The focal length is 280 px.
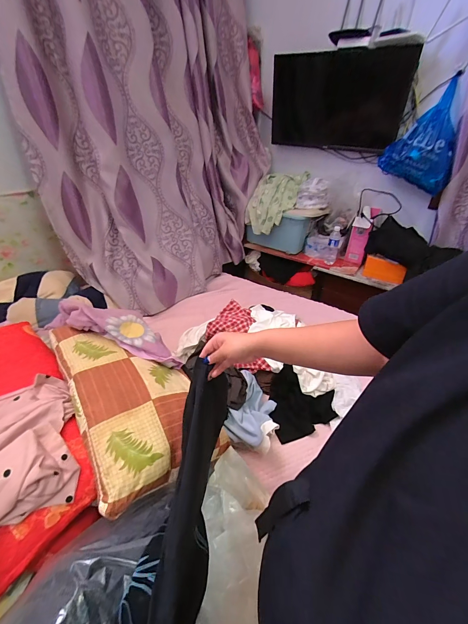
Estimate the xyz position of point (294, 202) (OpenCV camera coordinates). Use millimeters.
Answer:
(335, -611, 1547)

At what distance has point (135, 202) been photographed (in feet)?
4.10

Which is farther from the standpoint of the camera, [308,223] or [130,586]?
[308,223]

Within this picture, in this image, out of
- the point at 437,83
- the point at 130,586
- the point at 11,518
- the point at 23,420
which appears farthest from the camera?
the point at 437,83

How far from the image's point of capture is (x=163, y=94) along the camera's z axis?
4.174 ft

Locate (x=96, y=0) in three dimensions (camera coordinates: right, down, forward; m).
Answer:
(-0.501, -1.135, 1.013)

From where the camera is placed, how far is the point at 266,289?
1496 millimetres

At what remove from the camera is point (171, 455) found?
0.62 metres

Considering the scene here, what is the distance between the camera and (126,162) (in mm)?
1190

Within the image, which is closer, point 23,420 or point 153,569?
point 153,569

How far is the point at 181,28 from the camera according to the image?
1.22 metres

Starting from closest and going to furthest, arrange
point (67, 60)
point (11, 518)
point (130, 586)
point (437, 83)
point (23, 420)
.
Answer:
point (130, 586), point (11, 518), point (23, 420), point (67, 60), point (437, 83)

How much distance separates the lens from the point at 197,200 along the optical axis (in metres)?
1.50

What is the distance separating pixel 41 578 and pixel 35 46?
1.47m

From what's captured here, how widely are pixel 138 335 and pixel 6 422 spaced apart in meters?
0.36

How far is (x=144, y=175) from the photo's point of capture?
128.3cm

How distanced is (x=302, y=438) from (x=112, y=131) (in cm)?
134.7

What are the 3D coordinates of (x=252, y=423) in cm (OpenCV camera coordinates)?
(5.3, 32.6, 81.5)

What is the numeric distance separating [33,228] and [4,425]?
992 mm

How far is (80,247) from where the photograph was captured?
1255 millimetres

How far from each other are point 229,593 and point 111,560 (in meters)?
0.20

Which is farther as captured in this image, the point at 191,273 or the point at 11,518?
the point at 191,273

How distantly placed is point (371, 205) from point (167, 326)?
126.3 cm
